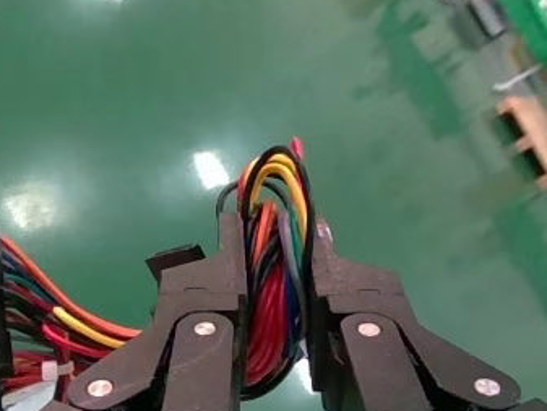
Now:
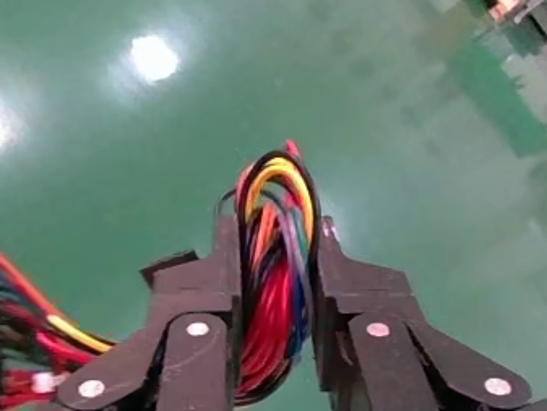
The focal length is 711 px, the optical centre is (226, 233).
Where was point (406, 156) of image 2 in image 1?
[433, 304]
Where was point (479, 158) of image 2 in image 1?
[508, 318]
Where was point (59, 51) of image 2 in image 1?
[122, 154]
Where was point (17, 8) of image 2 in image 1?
[93, 111]
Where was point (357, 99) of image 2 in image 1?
[394, 242]
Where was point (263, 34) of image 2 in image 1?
[313, 168]
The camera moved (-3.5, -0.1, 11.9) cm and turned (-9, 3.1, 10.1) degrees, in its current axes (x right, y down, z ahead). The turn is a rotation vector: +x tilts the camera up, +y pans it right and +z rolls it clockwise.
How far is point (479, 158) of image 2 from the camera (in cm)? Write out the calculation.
In image 1: (508, 318)
Lens distortion: small
Without the rotation = (508, 318) rotated by (9, -3.1, -10.1) degrees = (465, 160)
Parallax in x = 465 - 479 = -14 px
Pixels from centre = 465 - 226 = 239 px
Depth = (focal length * move right - pixels from centre * move ahead) / parallax = (711 * (-3.5) - 239 * 11.9) / (-14) = (-2488.5 - 2844.1) / (-14) = -5332.6 / (-14) = 380.9 cm
